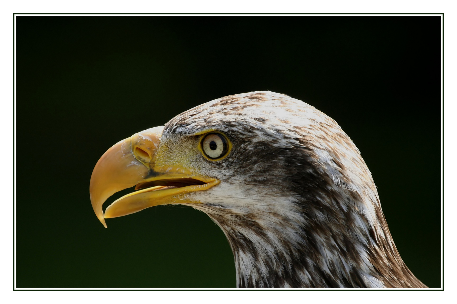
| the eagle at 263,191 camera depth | 305 millimeters |
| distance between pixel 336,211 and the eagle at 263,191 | 44 millimeters |
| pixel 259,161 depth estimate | 300 millimeters |
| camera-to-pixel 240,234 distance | 334 millimeters |
